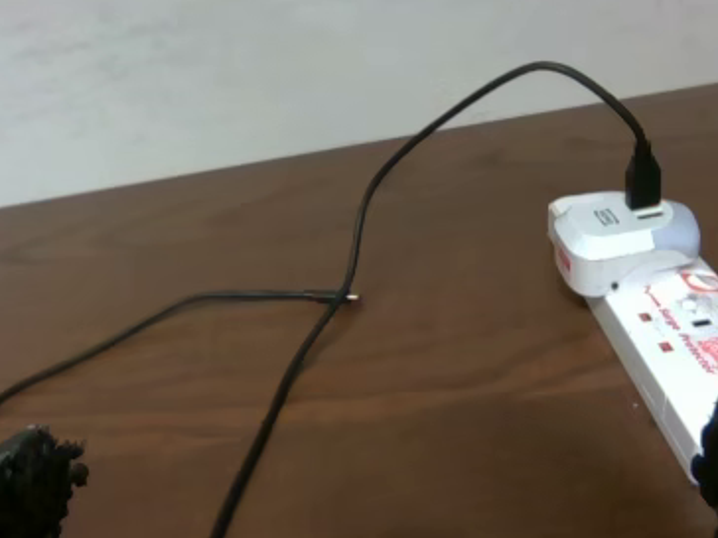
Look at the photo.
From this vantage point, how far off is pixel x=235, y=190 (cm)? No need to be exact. 57 cm
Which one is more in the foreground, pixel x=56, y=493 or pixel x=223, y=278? pixel x=56, y=493
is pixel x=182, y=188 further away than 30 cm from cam yes
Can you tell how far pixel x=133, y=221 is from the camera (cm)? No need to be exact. 56 cm
